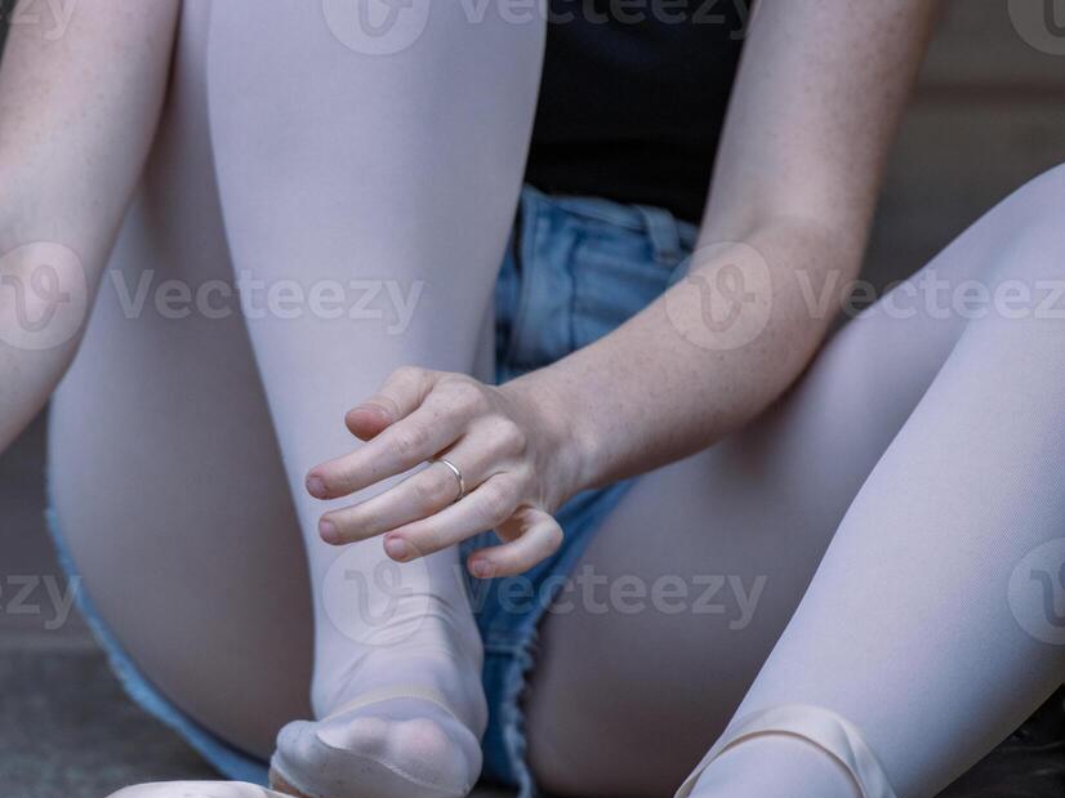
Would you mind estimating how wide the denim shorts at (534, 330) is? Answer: Around 12.5 in
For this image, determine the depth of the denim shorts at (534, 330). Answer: Around 56.9 in
